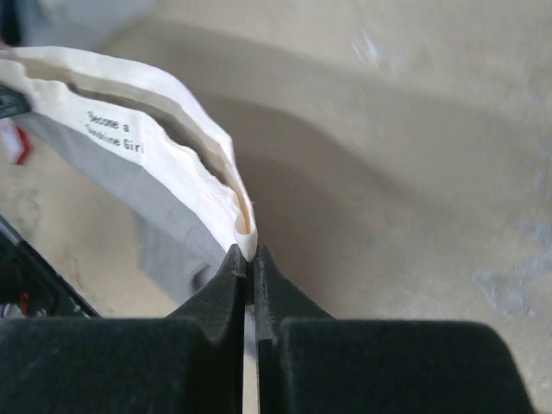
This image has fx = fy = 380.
The camera is separated from the surface at <86, 384> by 2.9 centimetres.
Measured from the camera, the farther of the surface at <178, 285> and the surface at <409, 32> is the surface at <178, 285>.
The estimated depth of the surface at <189, 216> from the camera is 19.2 centimetres.
Of the surface at <435, 132> and the surface at <92, 251>, the shallower in depth is the surface at <435, 132>.
The surface at <446, 216> has a depth from the camera of 24.2 centimetres.
Measured point to point, the surface at <409, 32> and the surface at <92, 251> are 39.9 centimetres apart.
